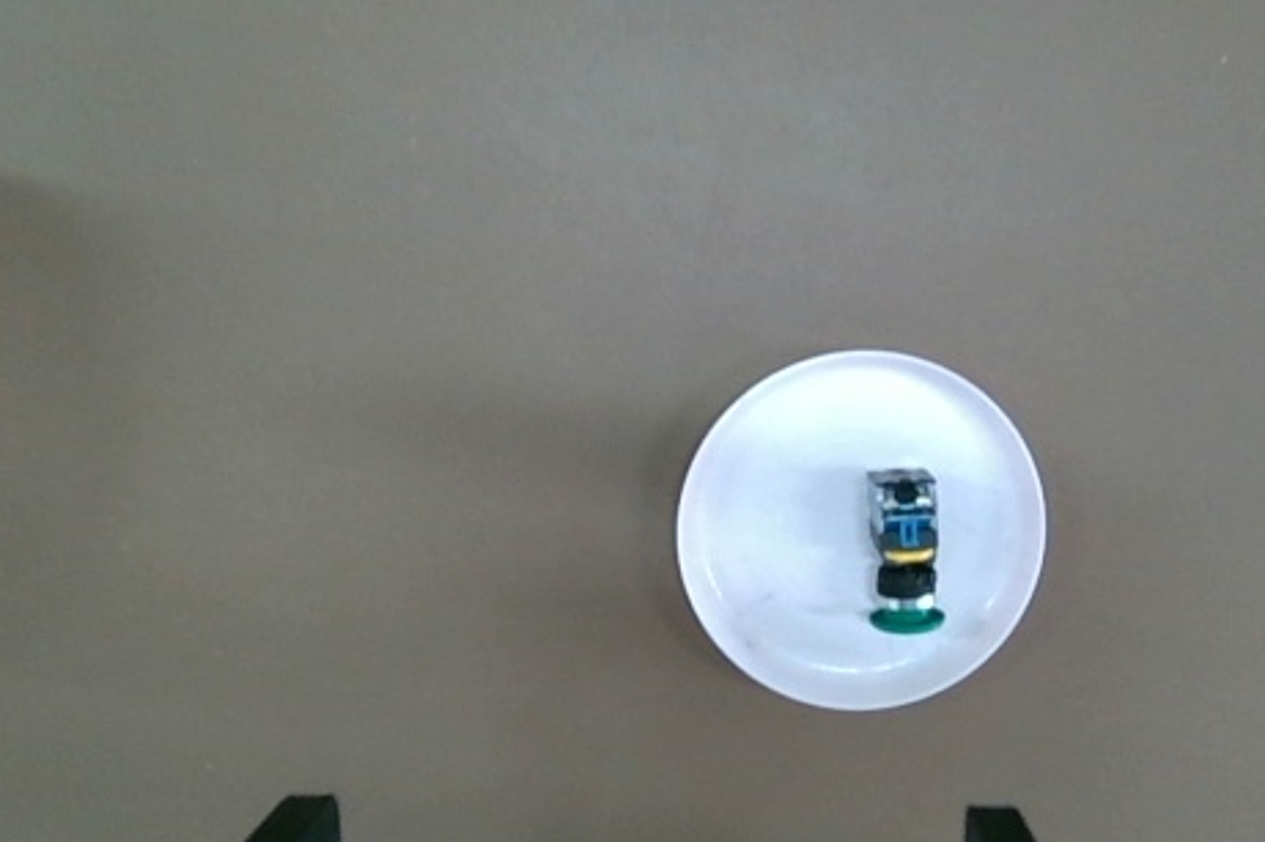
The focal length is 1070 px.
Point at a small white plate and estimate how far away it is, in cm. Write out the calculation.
Position in the image: (775, 549)
Edge pixels: (679, 530), (1044, 530)
Size in pixels = 1044 − 679 = 365 px
Real size ≈ 18.8 cm
Depth = focal length × real size ÷ size in pixels = 1070 × 18.8 ÷ 365 = 55.1 cm
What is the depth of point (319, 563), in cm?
55.5
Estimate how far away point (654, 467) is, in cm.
54.9
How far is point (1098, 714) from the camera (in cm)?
57.2
